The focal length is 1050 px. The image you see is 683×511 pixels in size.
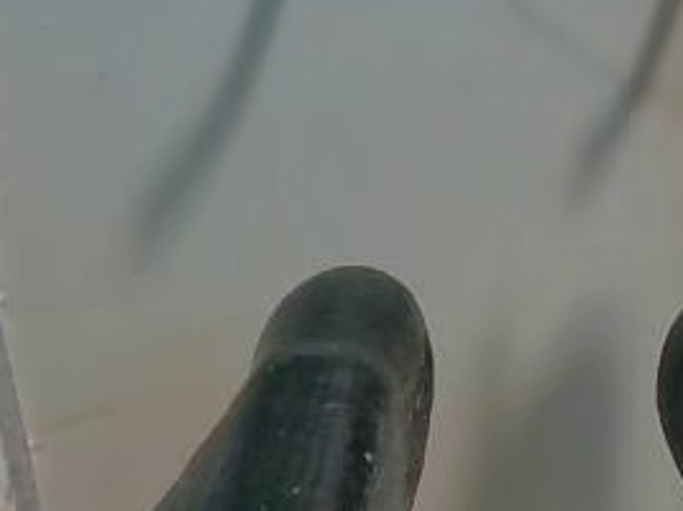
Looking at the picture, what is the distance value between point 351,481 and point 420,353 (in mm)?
29

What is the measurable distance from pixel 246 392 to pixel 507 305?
0.086 meters

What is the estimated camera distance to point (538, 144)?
0.153 metres

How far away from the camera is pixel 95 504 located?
0.160 metres

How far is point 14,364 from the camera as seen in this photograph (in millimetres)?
152

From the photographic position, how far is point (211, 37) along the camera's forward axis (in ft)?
0.462

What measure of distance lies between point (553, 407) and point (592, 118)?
4.7 cm

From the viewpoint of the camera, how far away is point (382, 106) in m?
0.147

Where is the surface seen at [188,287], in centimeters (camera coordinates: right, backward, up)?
(-2.1, -15.1, -0.4)

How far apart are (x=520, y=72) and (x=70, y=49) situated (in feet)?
0.200

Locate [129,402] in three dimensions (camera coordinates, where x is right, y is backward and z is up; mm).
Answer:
(-30, -156, -21)

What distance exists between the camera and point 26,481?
0.157m

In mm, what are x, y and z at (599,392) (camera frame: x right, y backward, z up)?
(42, -167, -22)

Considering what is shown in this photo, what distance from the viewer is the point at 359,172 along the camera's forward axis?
14.9 cm

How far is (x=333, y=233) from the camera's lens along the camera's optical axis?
0.497ft

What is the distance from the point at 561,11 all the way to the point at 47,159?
73 mm

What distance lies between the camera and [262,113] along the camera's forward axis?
145 millimetres
